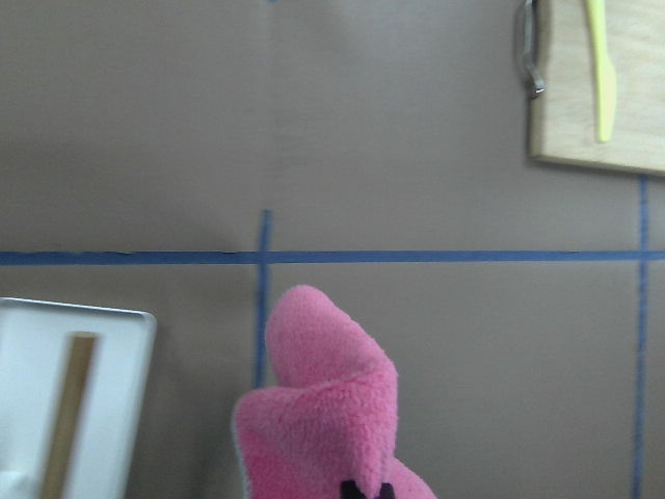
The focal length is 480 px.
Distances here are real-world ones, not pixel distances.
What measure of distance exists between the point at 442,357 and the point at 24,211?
348 mm

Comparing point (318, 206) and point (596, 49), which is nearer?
point (318, 206)

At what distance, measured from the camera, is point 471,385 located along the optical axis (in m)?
0.441

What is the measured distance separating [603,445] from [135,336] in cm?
46.1

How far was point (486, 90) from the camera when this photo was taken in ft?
1.465

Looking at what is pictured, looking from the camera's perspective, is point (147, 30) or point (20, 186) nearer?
point (20, 186)

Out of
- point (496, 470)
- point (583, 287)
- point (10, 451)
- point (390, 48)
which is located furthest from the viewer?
point (583, 287)

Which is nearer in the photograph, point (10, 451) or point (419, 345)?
point (10, 451)

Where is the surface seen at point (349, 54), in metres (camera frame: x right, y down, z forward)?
(0.014, -0.166, 0.406)

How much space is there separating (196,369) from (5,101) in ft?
0.757

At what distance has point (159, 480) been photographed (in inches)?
14.14

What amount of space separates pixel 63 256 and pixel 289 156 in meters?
0.181

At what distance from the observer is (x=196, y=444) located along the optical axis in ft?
1.205

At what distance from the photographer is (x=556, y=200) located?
471mm

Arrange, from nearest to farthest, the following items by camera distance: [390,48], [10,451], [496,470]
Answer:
[10,451] < [390,48] < [496,470]

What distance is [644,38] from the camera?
48.6cm

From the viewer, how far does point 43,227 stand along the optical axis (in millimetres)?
337

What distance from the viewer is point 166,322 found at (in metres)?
0.361

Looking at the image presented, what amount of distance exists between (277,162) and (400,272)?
140mm

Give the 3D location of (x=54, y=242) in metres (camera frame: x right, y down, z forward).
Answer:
(-0.196, -0.007, 0.339)

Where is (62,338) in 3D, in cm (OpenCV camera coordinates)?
(-19.0, 6.0, 33.9)

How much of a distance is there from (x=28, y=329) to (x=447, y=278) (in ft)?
1.082

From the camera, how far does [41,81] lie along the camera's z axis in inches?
13.26
